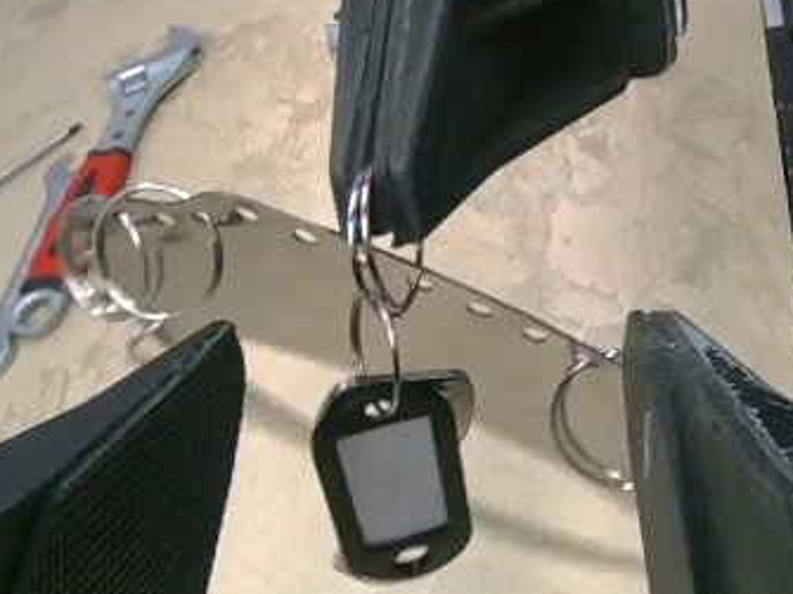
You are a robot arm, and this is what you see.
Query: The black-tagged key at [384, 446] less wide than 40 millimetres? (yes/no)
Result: yes
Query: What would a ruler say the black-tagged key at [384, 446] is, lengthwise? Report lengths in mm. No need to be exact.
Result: 27
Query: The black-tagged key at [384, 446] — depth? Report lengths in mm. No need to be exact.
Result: 136
